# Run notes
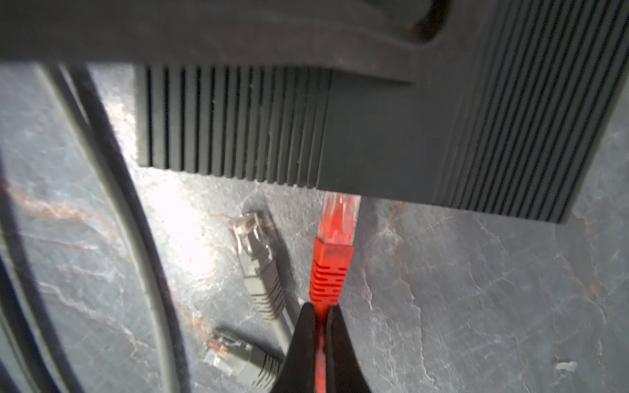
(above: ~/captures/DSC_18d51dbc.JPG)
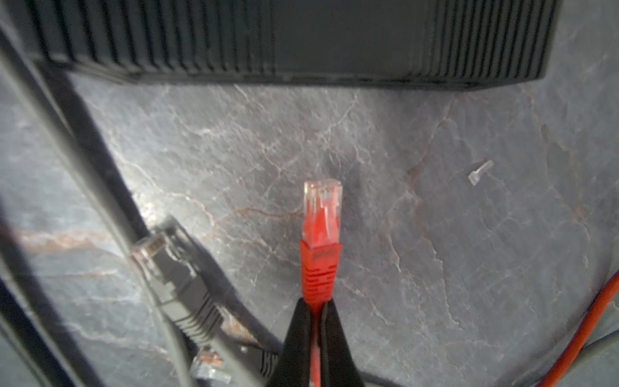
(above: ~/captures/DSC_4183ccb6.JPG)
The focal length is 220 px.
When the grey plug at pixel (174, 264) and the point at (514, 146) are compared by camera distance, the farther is the point at (514, 146).
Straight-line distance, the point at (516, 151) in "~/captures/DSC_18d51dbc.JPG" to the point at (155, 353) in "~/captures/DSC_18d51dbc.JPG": 6.8 in.
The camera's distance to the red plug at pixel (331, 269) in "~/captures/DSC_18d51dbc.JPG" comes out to 3.2 in.
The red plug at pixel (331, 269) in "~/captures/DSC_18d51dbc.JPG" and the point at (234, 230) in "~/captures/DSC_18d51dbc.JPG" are 1.8 in apart.
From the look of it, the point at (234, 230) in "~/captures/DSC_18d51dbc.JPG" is 3.7 in from the camera.
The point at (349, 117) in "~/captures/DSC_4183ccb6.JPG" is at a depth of 3.5 in.
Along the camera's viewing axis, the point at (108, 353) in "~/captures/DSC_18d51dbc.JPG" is 4.2 in out.
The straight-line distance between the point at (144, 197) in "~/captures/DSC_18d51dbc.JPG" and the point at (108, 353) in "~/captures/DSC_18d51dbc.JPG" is 3.1 in.
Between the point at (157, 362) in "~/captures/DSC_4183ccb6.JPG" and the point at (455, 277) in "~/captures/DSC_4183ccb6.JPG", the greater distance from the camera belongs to the point at (455, 277) in "~/captures/DSC_4183ccb6.JPG".
